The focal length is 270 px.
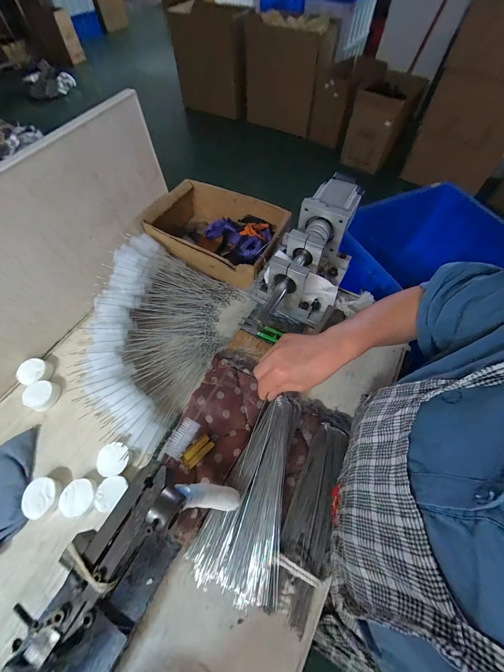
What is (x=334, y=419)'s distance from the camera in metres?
0.453

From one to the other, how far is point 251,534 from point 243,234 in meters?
0.571

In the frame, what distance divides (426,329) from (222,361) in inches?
11.72

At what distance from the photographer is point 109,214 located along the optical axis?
0.522 metres

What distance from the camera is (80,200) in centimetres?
47.0

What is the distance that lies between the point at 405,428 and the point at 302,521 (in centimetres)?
24.1

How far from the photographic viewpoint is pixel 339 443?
42.8 centimetres

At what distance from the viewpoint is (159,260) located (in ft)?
1.812

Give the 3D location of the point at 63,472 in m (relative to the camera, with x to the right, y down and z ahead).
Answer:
(-0.296, 0.214, 0.418)

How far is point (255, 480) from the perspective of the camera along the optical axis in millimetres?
383

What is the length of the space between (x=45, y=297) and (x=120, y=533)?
42.5cm

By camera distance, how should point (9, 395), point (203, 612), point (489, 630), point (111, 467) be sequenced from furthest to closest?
point (9, 395) > point (111, 467) > point (203, 612) > point (489, 630)

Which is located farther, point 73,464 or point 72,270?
point 72,270

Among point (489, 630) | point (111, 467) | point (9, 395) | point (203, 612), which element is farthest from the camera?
point (9, 395)

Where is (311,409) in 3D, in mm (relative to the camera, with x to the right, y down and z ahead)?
(103, 127, 458)

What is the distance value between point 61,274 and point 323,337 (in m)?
0.478

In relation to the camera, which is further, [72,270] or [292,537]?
[72,270]

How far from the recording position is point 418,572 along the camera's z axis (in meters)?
0.187

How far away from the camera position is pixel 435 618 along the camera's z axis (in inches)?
6.67

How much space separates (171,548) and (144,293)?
1.313ft

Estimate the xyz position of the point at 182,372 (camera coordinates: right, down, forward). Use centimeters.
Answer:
(-12.7, 6.7, 48.8)

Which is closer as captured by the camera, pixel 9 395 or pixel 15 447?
pixel 15 447

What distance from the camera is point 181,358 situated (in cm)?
49.5
